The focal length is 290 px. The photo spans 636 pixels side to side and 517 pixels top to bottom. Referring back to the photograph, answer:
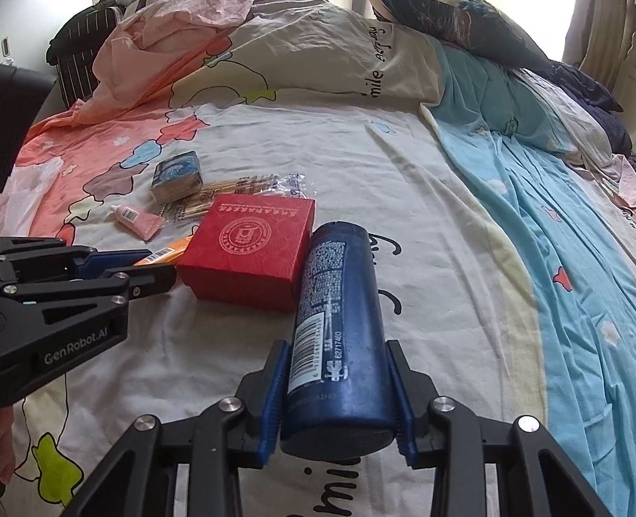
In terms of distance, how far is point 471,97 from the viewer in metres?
0.400

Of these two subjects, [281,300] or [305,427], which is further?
[281,300]

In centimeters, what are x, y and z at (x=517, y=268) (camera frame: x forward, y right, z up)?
(18.5, 15.2, -0.6)

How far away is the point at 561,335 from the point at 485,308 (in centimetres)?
7.3

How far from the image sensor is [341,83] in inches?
15.79

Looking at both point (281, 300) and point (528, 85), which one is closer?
point (281, 300)

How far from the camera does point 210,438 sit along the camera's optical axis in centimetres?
6.0

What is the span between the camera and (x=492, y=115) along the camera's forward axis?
406mm

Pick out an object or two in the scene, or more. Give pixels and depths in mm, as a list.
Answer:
- blue bottle (335, 331): 100 mm
- red box (250, 251): 161 mm

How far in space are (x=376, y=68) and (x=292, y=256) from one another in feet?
1.296

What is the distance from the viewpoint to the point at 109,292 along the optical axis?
110mm

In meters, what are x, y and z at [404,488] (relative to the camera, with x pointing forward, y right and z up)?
(0.110, 0.043, -0.117)

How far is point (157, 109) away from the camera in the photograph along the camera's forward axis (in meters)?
0.415

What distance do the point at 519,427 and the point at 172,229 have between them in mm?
252

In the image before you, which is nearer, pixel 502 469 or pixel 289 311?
pixel 502 469

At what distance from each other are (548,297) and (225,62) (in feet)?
1.742

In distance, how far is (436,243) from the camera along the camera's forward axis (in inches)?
8.72

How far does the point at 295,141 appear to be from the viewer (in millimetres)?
319
